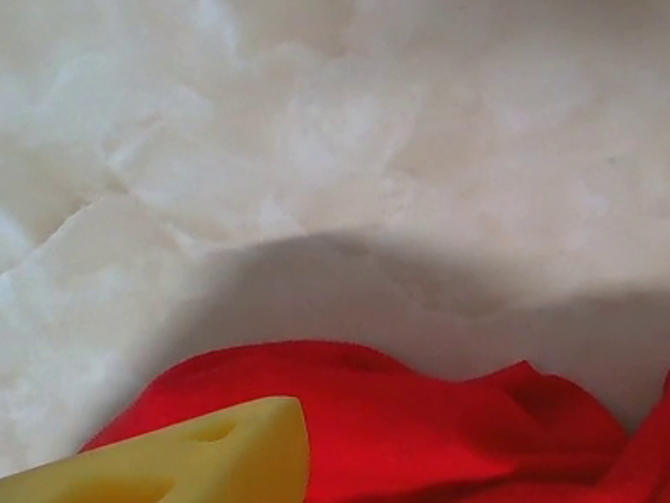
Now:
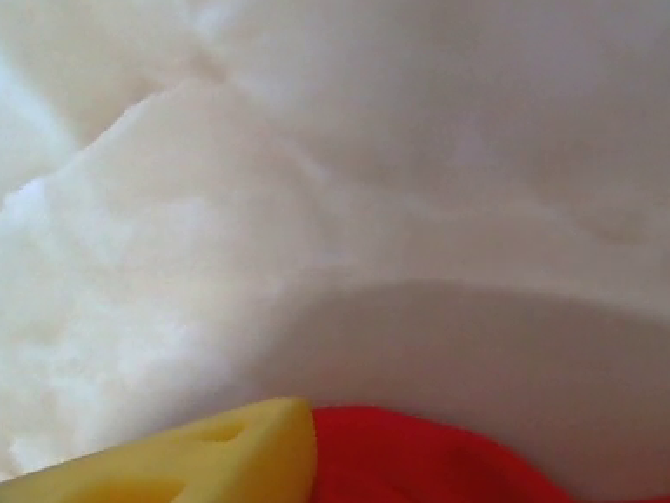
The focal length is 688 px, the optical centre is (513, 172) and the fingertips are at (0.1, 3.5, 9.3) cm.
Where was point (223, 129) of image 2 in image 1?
[128, 222]
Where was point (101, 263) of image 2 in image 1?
[49, 322]
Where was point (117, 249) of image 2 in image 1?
[60, 310]
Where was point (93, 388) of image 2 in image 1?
[41, 413]
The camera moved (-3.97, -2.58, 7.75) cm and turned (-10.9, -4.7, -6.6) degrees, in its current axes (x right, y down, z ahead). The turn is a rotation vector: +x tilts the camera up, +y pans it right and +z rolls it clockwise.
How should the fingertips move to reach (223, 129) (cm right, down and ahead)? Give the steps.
Same point in image 1: (128, 222)
Lens distortion: small
With the camera's turn undone = (128, 222) rotated by (10.9, 4.7, 6.6) degrees = (200, 51)
Parallax in y = 51 − 129 = -78 px
Pixels from centre = 51 − 172 = -121 px
Depth = (focal length × move down − pixels from centre × move ahead) ÷ parallax = (688 × (-2.58) − (-121) × 7.75) ÷ (-78) = (-1775.04 − (-937.75)) ÷ (-78) = -837.29 ÷ (-78) = 10.7 cm
Right of the camera = (x − centre x) × depth ÷ focal length = (223 − 513) × 10.7 ÷ 688 = -4.5 cm
Down from the camera = (y − centre y) × depth ÷ focal length = (129 − 172) × 10.7 ÷ 688 = -0.7 cm
From the fingertips = (right, down, depth) − fingertips = (-4.5, -0.7, 10.7) − (0.1, 3.5, 9.3) = (-4.6, -4.2, 1.4) cm
Between the fingers? no
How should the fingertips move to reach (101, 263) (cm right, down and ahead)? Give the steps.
Same point in image 1: (49, 322)
Lens distortion: small
With the camera's turn undone = (49, 322) rotated by (10.9, 4.7, 6.6) degrees = (127, 138)
Parallax in y = 138 − 263 = -125 px
Pixels from centre = 138 − 172 = -34 px
Depth = (focal length × move down − pixels from centre × move ahead) ÷ parallax = (688 × (-2.58) − (-34) × 7.75) ÷ (-125) = (-1775.04 − (-263.5)) ÷ (-125) = -1511.54 ÷ (-125) = 12.1 cm
Right of the camera = (x − centre x) × depth ÷ focal length = (101 − 513) × 12.1 ÷ 688 = -7.2 cm
Down from the camera = (y − centre y) × depth ÷ focal length = (263 − 172) × 12.1 ÷ 688 = 1.6 cm
From the fingertips = (right, down, depth) − fingertips = (-7.2, 1.6, 12.1) − (0.1, 3.5, 9.3) = (-7.3, -1.9, 2.8) cm
Between the fingers? no
